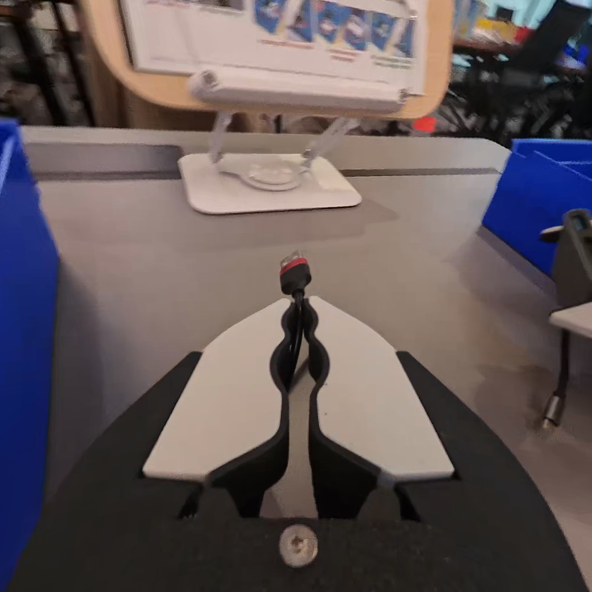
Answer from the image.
(1) Depth to the spot at (525,448), please.
A) 12.8 cm B) 20.6 cm
Solution: B
(2) Give me the range from the camera to the spot at (158,20).
A) 111.9 cm B) 27.0 cm C) 43.4 cm D) 69.7 cm
Solution: B
(3) Which is the more faraway one, the spot at (575,259) or the spot at (540,280)?
A) the spot at (540,280) B) the spot at (575,259)
Solution: A
(4) How long would a straight line from the spot at (158,20) to the spot at (575,259) be?
A) 7.8 cm B) 16.2 cm C) 70.7 cm D) 33.9 cm
Solution: D
(5) What's the camera depth reading for the spot at (261,237)?
A) 24.1 cm B) 35.9 cm
Solution: B
(6) Find the depth of the spot at (221,233).
A) 35.6 cm B) 303.5 cm C) 72.7 cm D) 148.6 cm
Solution: A
(7) Work out how far the spot at (536,221) is from the camera's viewpoint.
A) 37.3 cm B) 23.7 cm
Solution: A
